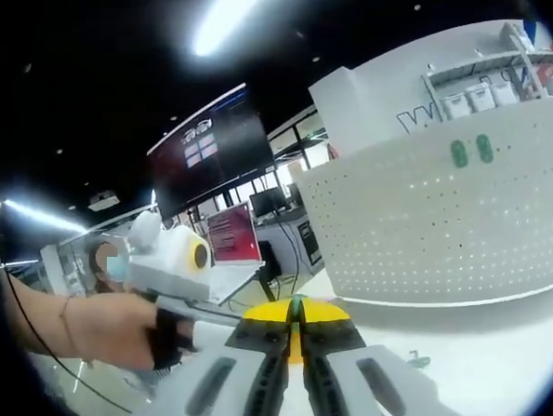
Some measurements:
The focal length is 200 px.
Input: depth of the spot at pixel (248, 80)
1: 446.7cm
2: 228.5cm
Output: 2
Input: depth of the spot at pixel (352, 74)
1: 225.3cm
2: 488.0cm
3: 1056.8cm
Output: 1
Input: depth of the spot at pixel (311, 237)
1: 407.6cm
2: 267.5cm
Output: 2
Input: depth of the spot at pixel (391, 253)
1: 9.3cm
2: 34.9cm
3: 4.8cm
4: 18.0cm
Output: 2
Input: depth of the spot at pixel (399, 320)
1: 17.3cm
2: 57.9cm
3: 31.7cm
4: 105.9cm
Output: 3
